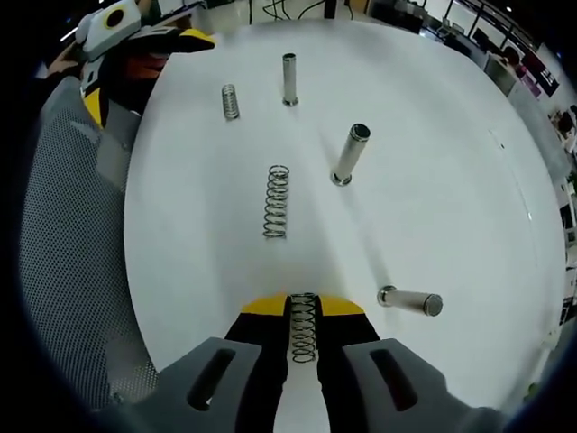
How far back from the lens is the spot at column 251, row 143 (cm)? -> 16.1 cm
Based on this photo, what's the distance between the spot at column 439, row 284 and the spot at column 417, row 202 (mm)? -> 76 mm
